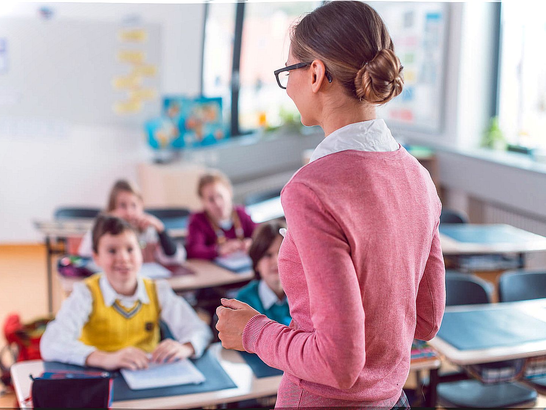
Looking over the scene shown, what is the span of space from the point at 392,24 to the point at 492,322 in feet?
13.3

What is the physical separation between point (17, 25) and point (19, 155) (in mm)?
1244

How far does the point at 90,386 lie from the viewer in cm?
157

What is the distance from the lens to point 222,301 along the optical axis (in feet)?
3.19

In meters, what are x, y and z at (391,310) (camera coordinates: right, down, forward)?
(0.18, 0.16, 0.89)

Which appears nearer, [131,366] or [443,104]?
[131,366]

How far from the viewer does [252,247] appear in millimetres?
2480

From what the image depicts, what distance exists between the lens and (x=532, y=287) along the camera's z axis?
9.10 ft

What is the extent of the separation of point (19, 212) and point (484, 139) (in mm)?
4521

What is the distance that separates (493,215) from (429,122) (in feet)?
3.92

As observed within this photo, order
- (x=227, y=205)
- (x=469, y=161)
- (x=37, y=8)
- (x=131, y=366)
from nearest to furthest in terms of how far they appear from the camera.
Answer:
1. (x=131, y=366)
2. (x=227, y=205)
3. (x=469, y=161)
4. (x=37, y=8)

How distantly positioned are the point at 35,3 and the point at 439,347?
16.9ft

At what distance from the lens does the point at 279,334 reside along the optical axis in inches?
34.9

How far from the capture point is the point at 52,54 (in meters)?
5.60

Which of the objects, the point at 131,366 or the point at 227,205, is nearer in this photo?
the point at 131,366

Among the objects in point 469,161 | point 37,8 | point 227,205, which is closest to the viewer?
point 227,205

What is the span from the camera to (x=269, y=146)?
237 inches

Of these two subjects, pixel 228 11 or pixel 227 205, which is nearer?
pixel 227 205

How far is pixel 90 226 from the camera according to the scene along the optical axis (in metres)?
3.09

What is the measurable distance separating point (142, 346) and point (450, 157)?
3.59m

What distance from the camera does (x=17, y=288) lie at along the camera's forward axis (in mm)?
4696

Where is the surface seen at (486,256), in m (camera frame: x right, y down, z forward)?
(1.33, 0.32, 3.58)

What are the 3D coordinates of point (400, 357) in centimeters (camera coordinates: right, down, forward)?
(21, 25, 94)
